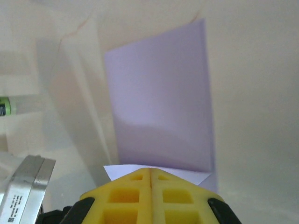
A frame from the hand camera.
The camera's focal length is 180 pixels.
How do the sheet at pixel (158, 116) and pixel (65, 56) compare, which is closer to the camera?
The sheet at pixel (158, 116)
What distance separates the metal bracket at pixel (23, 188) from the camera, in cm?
12.7 cm
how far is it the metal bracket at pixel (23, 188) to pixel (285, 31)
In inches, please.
7.2 in
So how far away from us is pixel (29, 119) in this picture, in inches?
14.5 in
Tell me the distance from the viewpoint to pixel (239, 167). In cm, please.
11.1 cm
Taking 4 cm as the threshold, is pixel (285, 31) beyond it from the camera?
Yes
